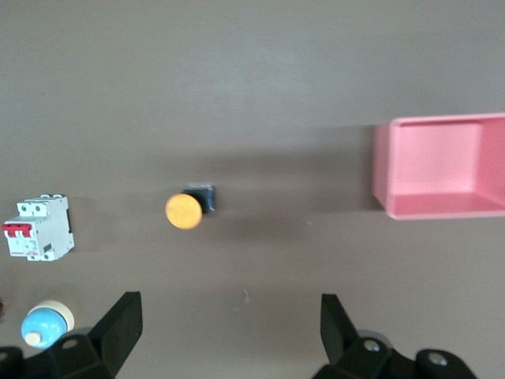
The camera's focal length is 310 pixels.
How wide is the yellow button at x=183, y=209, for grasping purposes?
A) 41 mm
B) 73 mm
A)

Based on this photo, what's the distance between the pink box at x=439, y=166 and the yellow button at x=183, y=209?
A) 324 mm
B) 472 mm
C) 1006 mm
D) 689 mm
A)

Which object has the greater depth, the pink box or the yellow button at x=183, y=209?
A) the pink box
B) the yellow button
A)

